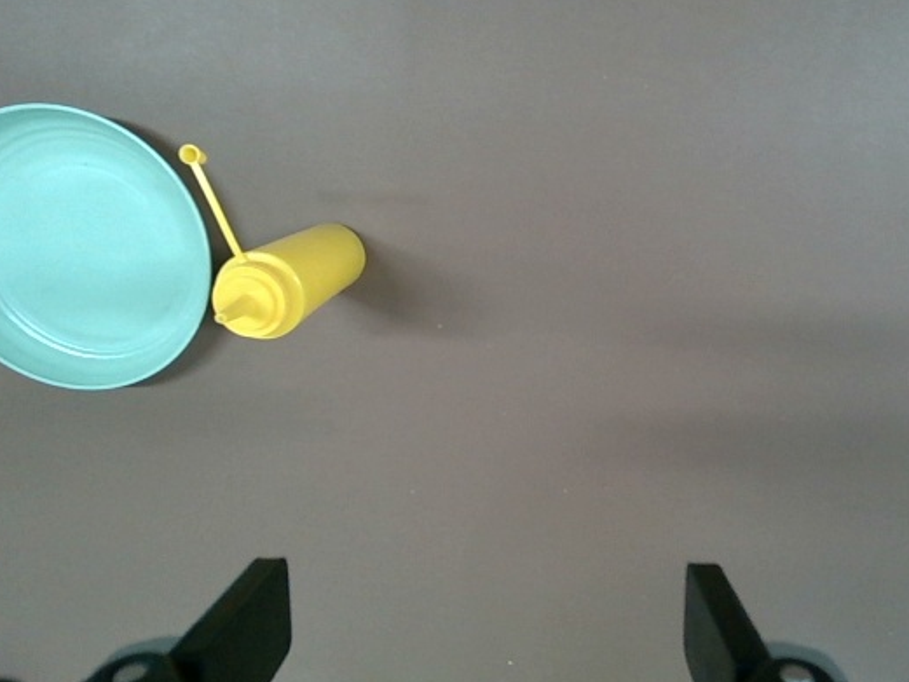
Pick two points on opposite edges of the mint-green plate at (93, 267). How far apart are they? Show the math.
Physical span ≈ 19.2 cm
Edges: (93, 115), (93, 388)
Span in the image = 388 - 115 = 273 px
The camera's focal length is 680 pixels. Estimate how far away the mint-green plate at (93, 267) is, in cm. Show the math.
Depth = focal length × physical span / span in the image = 680 × 19.2 / 273 = 47.8 cm
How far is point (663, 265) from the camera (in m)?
0.489
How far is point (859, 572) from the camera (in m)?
0.556
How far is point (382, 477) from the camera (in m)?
0.534
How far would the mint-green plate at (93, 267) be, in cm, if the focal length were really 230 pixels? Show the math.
Depth = focal length × physical span / span in the image = 230 × 19.2 / 273 = 16.2 cm
